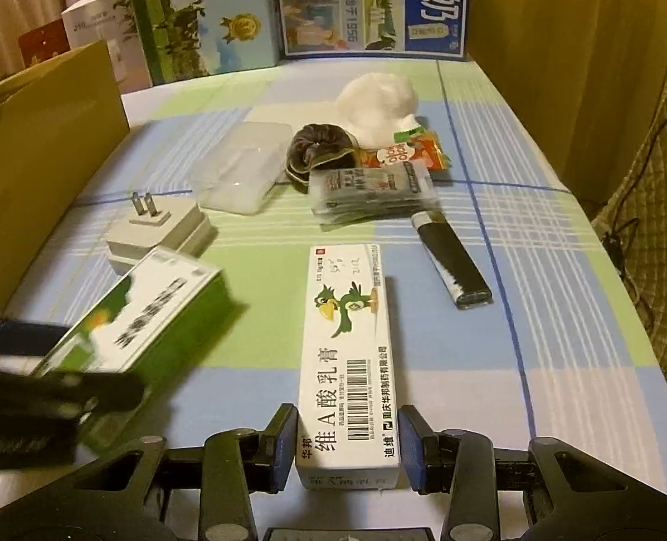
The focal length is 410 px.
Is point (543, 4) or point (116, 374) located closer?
point (116, 374)

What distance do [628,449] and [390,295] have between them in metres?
0.16

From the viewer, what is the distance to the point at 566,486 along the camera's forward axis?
6.0 centimetres

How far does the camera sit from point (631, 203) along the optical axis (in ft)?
2.20

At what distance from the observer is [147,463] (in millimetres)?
74

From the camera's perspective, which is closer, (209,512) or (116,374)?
(209,512)

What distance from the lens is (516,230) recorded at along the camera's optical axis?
27.5cm

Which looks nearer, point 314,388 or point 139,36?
point 314,388

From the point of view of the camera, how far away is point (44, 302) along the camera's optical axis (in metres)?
0.26

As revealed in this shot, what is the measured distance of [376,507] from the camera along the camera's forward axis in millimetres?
149

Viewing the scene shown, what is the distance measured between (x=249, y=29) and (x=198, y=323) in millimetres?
505

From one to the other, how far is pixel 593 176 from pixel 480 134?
61.3cm

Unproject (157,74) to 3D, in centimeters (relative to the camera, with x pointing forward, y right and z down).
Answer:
(57.7, -28.2, -32.2)

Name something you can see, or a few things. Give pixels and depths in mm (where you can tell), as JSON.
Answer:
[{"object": "checked tablecloth", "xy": [545, 319], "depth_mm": 215}, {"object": "green bird", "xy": [357, 303], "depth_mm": 176}, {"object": "black lighter", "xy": [453, 258], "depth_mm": 243}, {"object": "clear plastic case", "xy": [241, 169]}, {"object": "brown paper bag", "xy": [10, 163], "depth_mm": 256}, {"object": "white fluffy ball", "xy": [378, 99], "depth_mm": 346}]

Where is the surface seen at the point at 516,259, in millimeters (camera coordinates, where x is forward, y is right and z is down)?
(253, 118, -9)

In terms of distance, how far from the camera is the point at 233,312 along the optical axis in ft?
0.78

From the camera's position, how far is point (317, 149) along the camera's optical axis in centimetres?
30.6

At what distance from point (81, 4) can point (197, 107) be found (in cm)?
31.9
